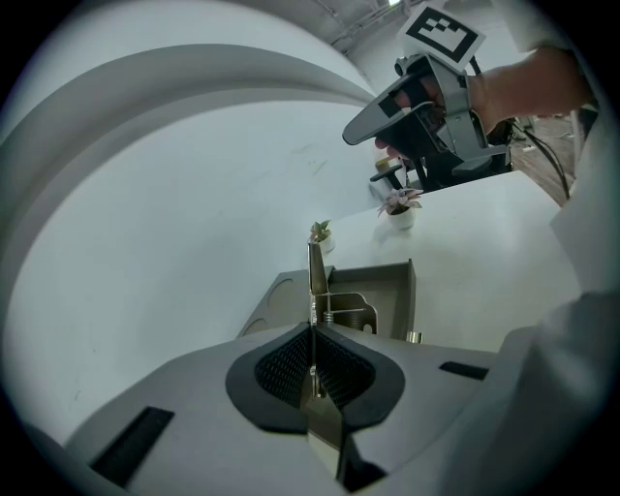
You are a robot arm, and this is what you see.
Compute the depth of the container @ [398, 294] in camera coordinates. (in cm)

19 centimeters

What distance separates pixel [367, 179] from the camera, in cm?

89 centimeters

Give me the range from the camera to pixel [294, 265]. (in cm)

43 centimeters

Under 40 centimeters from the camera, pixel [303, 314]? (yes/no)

yes

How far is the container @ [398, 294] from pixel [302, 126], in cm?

73 centimeters

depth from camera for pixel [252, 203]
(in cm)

37 centimeters

